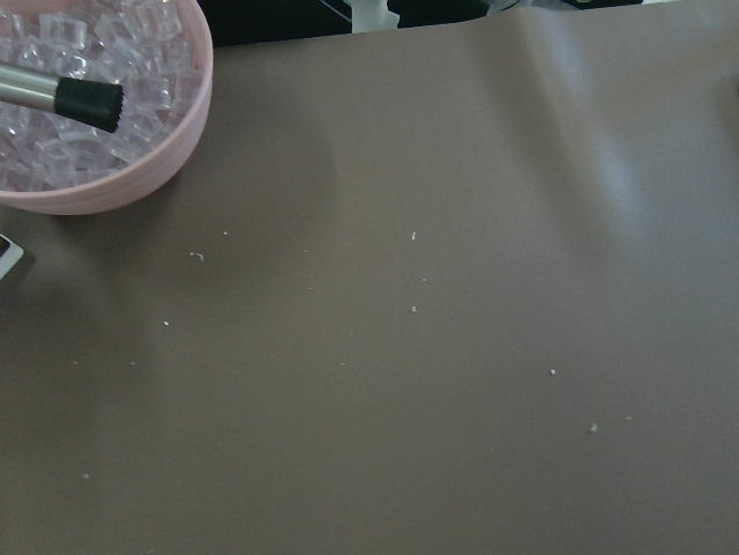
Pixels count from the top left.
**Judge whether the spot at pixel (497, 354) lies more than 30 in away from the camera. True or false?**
False.

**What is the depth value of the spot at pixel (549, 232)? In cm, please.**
I'd estimate 43.7 cm.

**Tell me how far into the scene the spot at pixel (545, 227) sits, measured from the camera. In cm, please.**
The spot at pixel (545, 227) sits about 43.9 cm away.

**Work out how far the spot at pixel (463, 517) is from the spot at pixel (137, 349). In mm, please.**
Roughly 254 mm in a straight line.

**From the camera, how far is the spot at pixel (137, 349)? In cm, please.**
38.0 cm.

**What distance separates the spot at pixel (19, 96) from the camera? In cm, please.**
Estimated at 33.4 cm.

